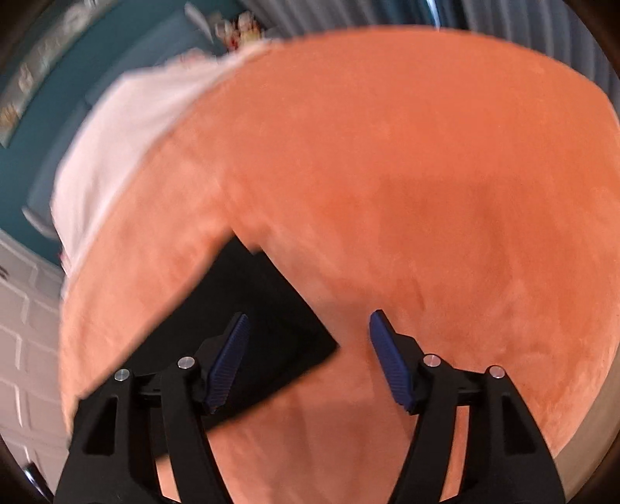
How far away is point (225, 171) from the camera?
32.0cm

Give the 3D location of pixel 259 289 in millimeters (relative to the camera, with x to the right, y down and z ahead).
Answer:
(-42, 31, 198)

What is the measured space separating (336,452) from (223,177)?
0.338 meters

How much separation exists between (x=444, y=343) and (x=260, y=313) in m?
0.138

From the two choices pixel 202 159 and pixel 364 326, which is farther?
pixel 202 159

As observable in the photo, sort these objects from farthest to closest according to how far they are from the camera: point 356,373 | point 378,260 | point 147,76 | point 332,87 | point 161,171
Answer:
point 147,76
point 161,171
point 332,87
point 378,260
point 356,373

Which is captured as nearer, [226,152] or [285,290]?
[285,290]

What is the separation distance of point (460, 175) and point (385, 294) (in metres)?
0.118

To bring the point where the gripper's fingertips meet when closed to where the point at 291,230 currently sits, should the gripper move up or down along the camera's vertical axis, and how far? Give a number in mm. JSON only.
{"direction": "up", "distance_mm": 56}

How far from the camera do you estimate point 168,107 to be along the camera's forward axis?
0.708 meters

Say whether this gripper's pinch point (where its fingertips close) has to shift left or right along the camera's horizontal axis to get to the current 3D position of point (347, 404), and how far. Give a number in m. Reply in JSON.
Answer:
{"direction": "right", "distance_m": 0.024}

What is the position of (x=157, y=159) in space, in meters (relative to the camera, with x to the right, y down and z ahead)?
(-0.465, -0.283, 0.585)

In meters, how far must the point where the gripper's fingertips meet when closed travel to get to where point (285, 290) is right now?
0.061

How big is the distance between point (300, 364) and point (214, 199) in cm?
23.8

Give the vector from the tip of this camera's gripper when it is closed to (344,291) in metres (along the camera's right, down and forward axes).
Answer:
(0.024, -0.009, 0.037)

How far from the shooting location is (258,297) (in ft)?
0.642

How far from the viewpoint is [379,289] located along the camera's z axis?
0.156 m

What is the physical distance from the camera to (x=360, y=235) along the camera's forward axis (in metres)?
0.181

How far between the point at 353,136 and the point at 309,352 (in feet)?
0.707

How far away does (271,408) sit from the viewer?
0.148m

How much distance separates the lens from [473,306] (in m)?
0.123

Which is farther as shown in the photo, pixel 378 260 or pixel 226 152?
pixel 226 152

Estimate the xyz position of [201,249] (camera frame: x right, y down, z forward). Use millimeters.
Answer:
(-126, -3, 262)

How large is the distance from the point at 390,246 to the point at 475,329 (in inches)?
3.33

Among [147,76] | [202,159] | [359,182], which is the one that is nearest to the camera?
[359,182]

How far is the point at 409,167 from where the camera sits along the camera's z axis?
18.7 centimetres

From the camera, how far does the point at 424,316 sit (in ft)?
0.444
